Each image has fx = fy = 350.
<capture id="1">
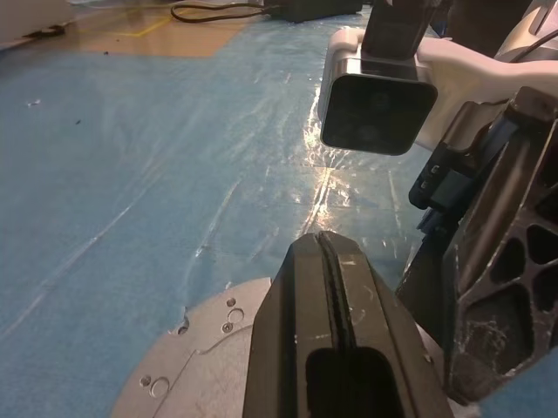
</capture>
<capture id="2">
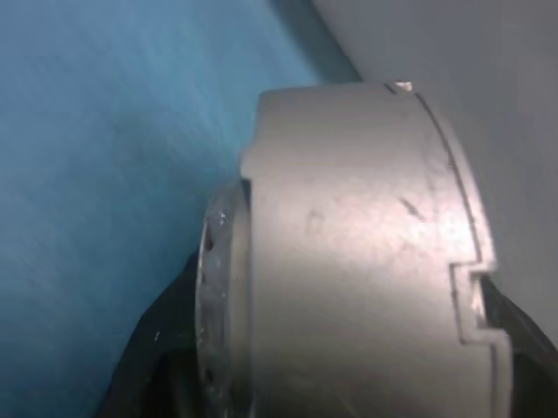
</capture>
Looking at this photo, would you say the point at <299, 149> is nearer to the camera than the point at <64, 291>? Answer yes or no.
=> yes
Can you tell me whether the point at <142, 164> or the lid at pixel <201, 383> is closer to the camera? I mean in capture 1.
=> The nearer one is the lid at pixel <201, 383>.
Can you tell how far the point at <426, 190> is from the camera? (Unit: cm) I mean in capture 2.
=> 6 centimeters from the camera.
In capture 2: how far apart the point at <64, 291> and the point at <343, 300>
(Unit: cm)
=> Close to 8 centimeters.
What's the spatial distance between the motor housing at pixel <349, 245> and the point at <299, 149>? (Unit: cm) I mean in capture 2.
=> It comes to 2 centimeters.
